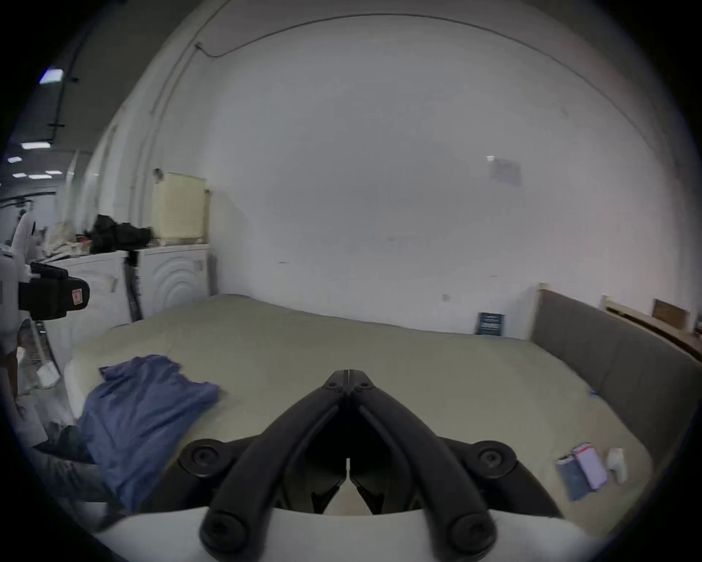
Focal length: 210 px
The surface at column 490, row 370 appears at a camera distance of 626 millimeters.
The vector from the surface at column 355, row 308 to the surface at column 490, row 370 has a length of 784 millimeters.
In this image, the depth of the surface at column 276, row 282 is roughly 1322 millimeters.
